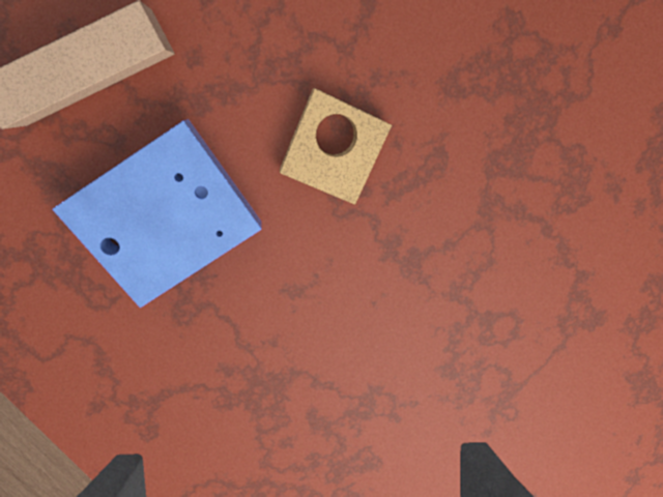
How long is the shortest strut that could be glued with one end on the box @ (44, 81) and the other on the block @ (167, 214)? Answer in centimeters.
5.4
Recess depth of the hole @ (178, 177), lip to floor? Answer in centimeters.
1.4
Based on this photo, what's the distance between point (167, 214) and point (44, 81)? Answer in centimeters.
14.3
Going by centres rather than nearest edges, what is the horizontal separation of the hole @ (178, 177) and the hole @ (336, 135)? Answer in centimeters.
15.1
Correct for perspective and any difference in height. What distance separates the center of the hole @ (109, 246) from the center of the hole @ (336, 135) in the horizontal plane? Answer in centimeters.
23.8
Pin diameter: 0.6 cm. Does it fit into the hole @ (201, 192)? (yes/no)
yes
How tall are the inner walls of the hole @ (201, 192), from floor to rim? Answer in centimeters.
0.8
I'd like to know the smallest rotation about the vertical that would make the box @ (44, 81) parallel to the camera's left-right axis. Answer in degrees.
24
